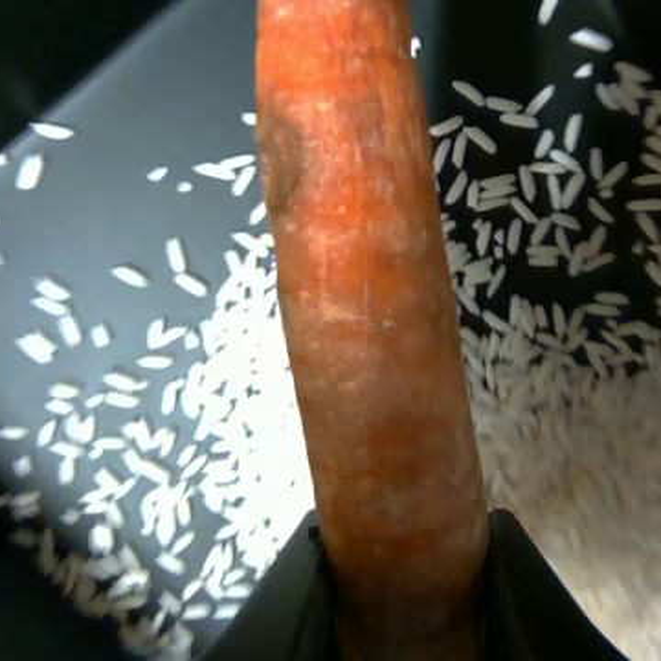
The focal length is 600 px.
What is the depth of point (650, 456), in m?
0.132
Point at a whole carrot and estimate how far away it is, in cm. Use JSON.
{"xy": [369, 322], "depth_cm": 6.3}
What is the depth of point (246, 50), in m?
0.107
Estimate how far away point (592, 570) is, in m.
0.141
